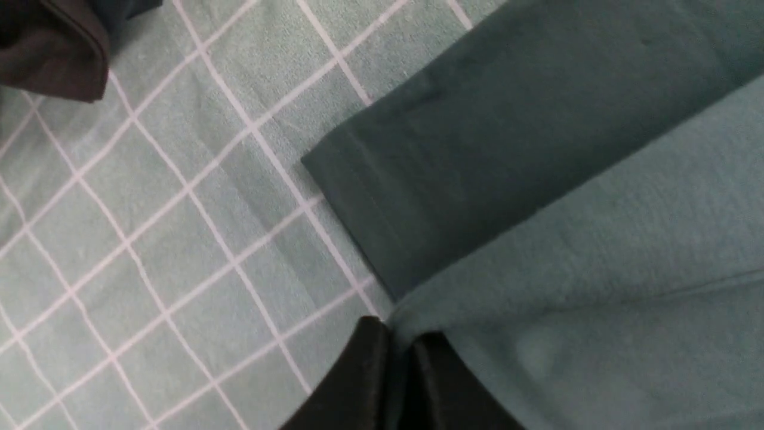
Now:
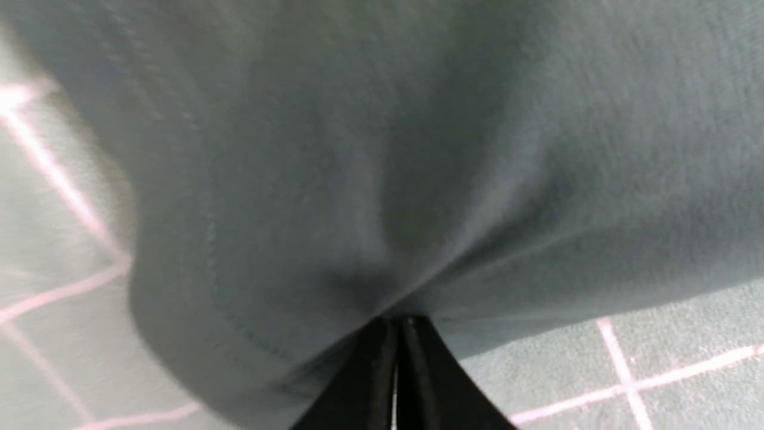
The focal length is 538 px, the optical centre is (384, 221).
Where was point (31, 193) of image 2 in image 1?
out of view
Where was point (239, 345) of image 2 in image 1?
out of view
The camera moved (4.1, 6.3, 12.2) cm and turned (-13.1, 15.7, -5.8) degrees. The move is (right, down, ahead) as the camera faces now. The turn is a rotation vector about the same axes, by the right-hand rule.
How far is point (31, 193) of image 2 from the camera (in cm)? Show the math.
Same point in image 1: out of view, so can't triangulate
Depth ≈ 11.7 cm
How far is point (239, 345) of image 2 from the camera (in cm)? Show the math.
Same point in image 1: out of view, so can't triangulate
Depth ≈ 12.7 cm
